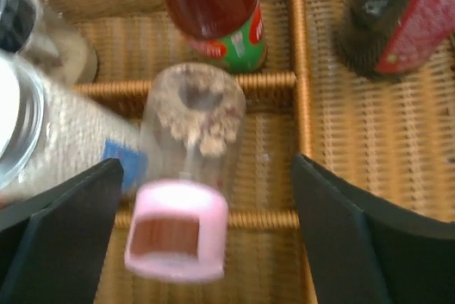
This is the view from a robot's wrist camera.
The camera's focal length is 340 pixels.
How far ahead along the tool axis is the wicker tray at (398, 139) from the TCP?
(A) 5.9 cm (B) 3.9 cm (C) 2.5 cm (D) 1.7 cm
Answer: (A)
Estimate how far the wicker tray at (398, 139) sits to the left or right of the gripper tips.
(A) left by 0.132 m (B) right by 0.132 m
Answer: (B)
